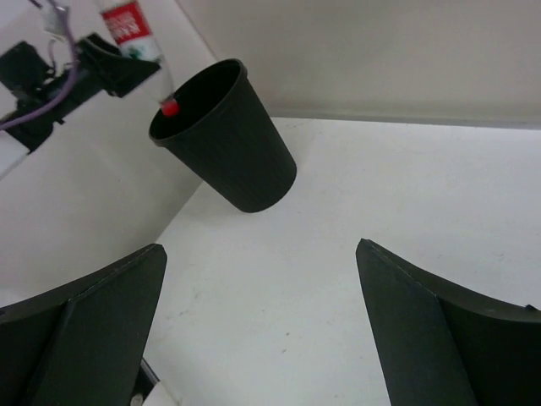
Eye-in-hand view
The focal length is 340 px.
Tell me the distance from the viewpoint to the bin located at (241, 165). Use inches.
26.3 inches
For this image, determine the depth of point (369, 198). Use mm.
638 millimetres
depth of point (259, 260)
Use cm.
68.6 centimetres
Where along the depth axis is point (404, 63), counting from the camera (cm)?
63.1 centimetres
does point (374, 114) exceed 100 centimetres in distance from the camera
no
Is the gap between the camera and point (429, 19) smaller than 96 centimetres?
yes
